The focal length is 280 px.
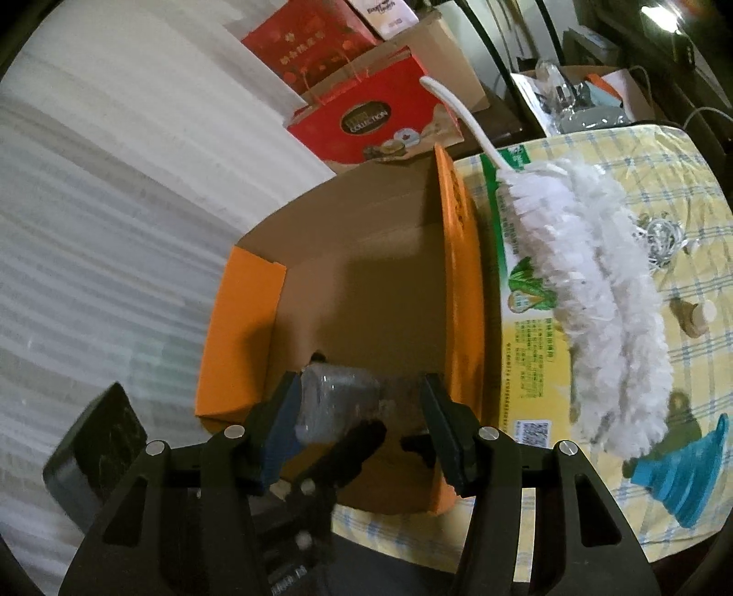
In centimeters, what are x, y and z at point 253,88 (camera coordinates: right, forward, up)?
(-24.3, 47.5, 49.5)

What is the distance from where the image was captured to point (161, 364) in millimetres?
413

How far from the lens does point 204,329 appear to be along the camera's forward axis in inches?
18.38

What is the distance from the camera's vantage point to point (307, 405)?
0.13 m

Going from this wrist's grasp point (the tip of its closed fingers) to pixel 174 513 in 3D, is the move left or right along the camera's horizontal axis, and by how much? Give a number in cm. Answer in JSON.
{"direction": "left", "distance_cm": 4.8}

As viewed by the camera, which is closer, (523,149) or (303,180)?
(523,149)

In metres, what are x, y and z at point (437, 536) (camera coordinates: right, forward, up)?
(0.063, 0.164, -0.187)

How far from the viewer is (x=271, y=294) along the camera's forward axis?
0.39 meters

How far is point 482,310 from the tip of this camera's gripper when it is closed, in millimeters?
106

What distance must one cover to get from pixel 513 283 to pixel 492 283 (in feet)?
0.21

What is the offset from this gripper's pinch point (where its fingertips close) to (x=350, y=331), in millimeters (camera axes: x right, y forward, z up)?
(-10, 168, 8)

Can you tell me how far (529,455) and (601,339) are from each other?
86 mm

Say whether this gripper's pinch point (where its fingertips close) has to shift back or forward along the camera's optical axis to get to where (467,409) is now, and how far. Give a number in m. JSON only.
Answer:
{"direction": "back", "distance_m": 0.037}

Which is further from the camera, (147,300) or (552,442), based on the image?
(147,300)

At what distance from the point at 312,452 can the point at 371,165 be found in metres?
0.26

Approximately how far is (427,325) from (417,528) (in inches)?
7.13

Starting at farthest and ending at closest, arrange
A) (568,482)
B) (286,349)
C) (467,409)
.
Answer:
(286,349)
(467,409)
(568,482)

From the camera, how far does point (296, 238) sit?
0.34 meters

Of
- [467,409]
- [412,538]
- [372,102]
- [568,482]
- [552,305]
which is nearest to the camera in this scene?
[568,482]

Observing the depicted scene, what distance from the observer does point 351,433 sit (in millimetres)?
126

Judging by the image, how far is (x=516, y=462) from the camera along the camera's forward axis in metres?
0.06

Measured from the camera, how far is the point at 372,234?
315 millimetres

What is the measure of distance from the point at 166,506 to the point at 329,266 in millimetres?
325

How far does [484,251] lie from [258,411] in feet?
0.73

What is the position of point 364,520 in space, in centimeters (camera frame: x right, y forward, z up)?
(0.5, 20.6, -20.0)

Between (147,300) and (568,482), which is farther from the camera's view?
(147,300)

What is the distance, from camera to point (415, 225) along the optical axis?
0.29 metres
